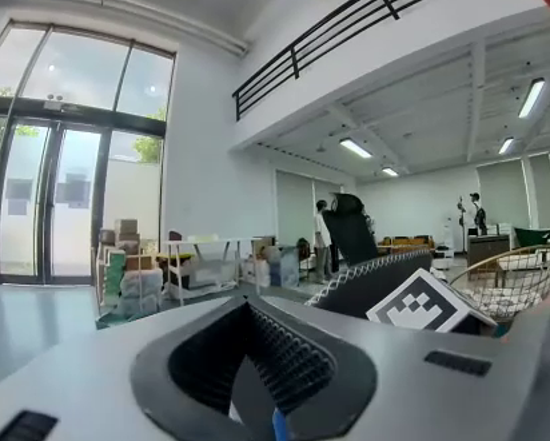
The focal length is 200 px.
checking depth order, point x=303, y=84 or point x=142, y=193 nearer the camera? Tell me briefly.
Point x=303, y=84.
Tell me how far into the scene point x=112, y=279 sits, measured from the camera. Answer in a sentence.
Its depth is about 1.6 meters.
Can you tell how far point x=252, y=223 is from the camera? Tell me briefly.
Close to 3.7 meters.
